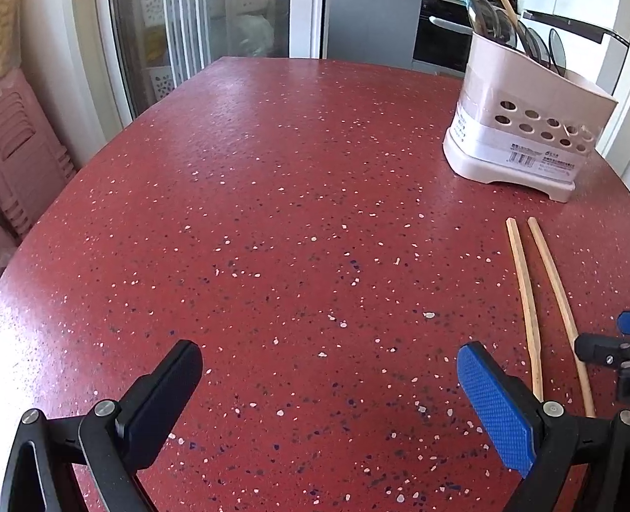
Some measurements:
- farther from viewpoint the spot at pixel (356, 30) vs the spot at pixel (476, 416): the spot at pixel (356, 30)
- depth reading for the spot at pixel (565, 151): 8 in
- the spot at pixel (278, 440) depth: 5 in
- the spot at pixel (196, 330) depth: 6 in
